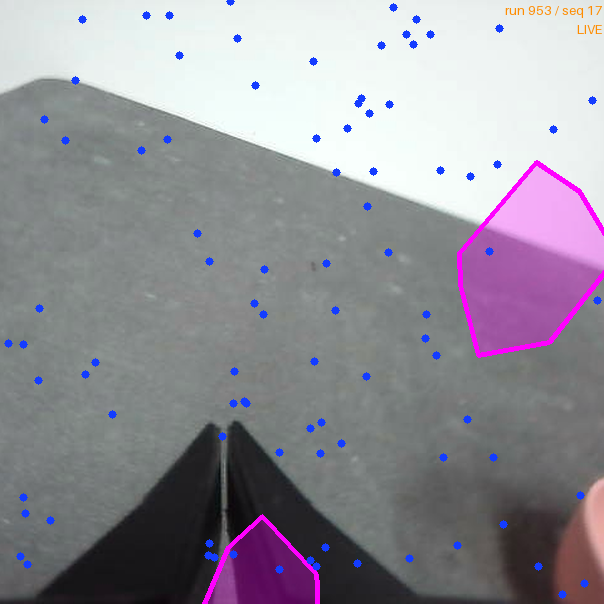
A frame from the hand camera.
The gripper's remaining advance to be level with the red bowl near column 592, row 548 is 8 centimeters.
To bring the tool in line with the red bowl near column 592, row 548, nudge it right.
